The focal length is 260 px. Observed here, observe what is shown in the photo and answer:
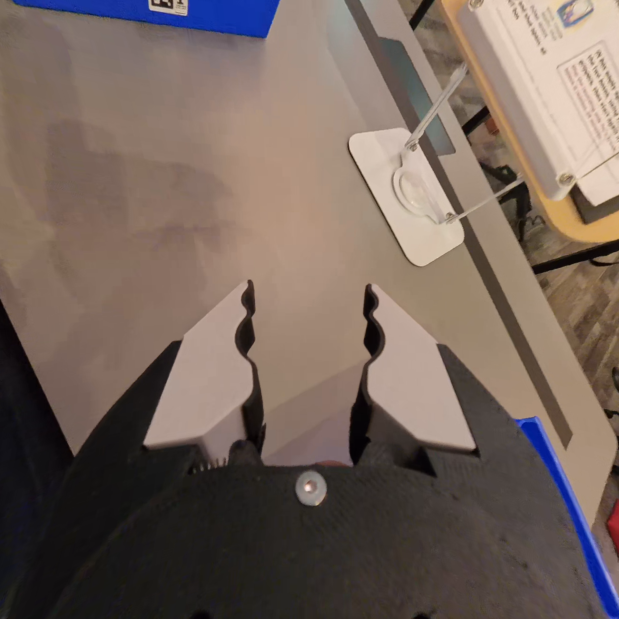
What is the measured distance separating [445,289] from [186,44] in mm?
468

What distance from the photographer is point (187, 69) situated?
299 millimetres

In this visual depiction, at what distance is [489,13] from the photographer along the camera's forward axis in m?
0.25

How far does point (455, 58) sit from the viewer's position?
2265 millimetres

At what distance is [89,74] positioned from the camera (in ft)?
0.82

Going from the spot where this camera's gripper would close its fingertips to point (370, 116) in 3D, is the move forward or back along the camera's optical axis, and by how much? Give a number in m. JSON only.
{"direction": "forward", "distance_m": 0.278}

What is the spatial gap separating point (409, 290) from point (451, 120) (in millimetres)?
438

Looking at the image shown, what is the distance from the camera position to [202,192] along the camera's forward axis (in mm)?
274

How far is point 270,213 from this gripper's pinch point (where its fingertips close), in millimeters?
187

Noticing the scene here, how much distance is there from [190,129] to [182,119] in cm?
1.3

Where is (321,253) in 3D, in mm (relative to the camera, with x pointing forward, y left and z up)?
(324, -15, 70)

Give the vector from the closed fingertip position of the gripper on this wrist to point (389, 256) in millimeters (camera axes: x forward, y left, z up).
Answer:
(222, -115, 62)

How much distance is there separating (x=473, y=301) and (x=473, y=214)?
0.19m

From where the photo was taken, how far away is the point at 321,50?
0.41 metres

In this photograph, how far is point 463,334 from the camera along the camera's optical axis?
1.330 ft

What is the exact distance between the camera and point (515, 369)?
17.50 inches

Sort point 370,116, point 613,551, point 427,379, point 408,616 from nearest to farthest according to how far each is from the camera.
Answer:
point 408,616 < point 427,379 < point 370,116 < point 613,551

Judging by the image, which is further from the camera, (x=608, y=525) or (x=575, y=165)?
(x=608, y=525)

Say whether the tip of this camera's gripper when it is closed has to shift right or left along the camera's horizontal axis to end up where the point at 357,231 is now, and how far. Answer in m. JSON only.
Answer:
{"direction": "right", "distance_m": 0.065}

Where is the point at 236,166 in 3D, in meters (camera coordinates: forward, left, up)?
(0.299, 0.084, 0.165)

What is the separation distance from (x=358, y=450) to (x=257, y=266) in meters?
0.22

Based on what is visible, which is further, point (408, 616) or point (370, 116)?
point (370, 116)

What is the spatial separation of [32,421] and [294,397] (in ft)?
0.66

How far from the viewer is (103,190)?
23.3 centimetres

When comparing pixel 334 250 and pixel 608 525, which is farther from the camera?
pixel 608 525

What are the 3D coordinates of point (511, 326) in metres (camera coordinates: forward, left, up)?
(0.470, -0.366, -0.031)

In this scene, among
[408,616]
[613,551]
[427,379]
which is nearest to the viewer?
[408,616]
